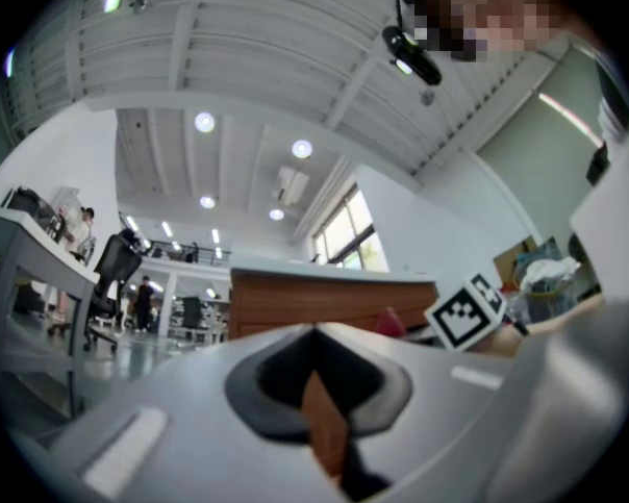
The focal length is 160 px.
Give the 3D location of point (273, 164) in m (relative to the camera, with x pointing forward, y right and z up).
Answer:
(5.049, -1.468, 3.147)

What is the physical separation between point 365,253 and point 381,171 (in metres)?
2.381

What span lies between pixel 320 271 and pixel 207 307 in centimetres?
617.9

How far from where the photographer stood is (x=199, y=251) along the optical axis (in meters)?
5.451

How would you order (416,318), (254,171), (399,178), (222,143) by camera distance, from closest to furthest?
(416,318)
(399,178)
(222,143)
(254,171)

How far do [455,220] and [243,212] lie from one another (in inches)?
291.14

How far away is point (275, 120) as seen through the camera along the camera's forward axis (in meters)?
1.368

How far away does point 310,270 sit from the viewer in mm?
261

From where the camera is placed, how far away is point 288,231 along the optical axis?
741.5 centimetres

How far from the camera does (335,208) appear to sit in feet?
18.564

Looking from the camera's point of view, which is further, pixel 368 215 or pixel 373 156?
pixel 368 215

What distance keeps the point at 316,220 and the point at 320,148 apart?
8.722 feet

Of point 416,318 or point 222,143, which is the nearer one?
point 416,318

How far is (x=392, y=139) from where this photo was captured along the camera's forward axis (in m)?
1.839

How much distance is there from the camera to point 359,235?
4.197m

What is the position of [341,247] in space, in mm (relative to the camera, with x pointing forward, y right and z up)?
(5097, 875, 136)

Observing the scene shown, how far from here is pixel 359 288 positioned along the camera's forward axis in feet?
1.004
